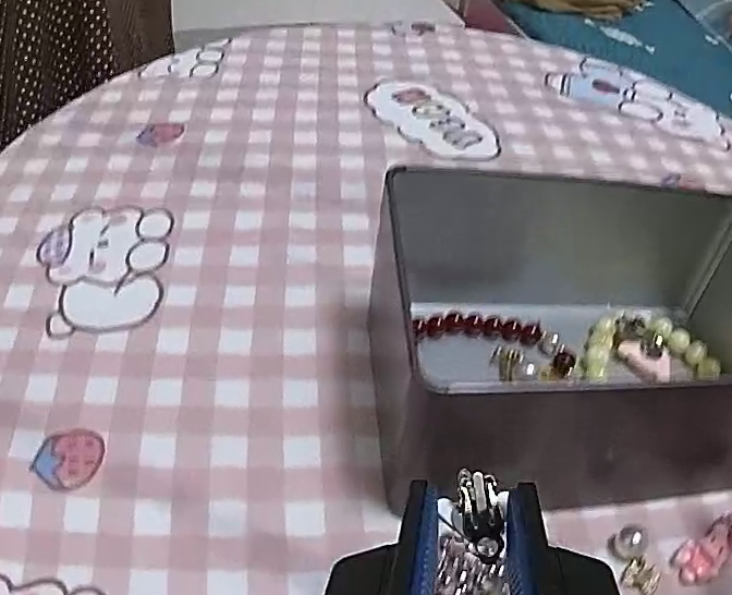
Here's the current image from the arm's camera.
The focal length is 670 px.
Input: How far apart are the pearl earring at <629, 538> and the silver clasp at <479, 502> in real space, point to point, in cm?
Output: 9.7 centimetres or so.
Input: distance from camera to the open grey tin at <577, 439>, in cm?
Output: Somewhere near 17.5 centimetres.
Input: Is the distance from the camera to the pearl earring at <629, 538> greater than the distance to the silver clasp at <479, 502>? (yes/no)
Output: yes
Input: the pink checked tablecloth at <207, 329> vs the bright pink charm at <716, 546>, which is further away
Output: The farther one is the pink checked tablecloth.
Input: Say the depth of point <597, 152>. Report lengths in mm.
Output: I'd say 376 millimetres.
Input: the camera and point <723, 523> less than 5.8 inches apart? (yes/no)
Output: no
